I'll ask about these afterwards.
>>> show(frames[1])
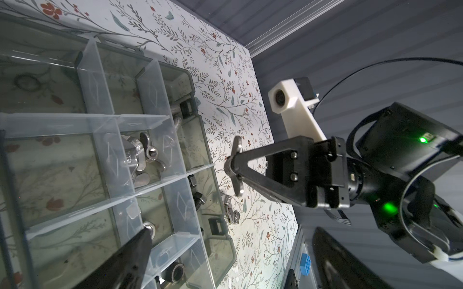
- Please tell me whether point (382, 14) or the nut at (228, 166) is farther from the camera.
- point (382, 14)
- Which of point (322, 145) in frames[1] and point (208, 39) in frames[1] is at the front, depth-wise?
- point (322, 145) in frames[1]
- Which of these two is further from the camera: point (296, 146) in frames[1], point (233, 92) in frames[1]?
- point (233, 92) in frames[1]
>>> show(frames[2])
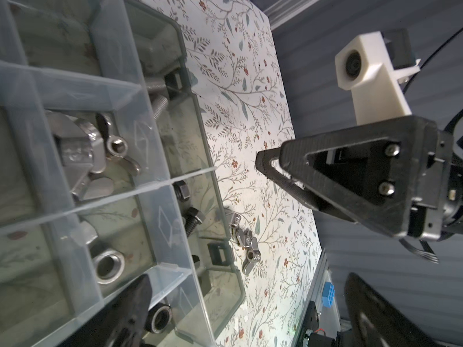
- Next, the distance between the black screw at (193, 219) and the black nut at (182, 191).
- 4 cm
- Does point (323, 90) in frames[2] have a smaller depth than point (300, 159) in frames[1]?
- no
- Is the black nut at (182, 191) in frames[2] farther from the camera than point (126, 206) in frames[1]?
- yes
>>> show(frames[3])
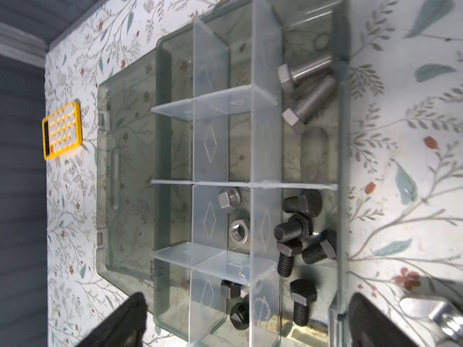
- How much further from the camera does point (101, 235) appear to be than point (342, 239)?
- 26 cm
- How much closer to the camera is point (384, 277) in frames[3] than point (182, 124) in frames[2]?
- 6 cm
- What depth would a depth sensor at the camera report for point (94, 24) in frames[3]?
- 45 cm
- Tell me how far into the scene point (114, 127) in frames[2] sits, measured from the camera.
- 19 cm
